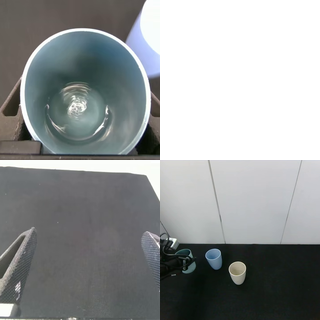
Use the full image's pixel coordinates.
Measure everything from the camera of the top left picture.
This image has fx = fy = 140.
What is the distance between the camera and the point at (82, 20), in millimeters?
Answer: 270 mm
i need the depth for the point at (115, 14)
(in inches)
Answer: 10.7 in
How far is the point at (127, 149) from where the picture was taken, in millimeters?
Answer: 75 mm
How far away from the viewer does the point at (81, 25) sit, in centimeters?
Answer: 26.7 cm
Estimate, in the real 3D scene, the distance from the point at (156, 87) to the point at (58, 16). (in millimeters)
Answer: 212 mm
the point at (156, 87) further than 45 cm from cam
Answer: no
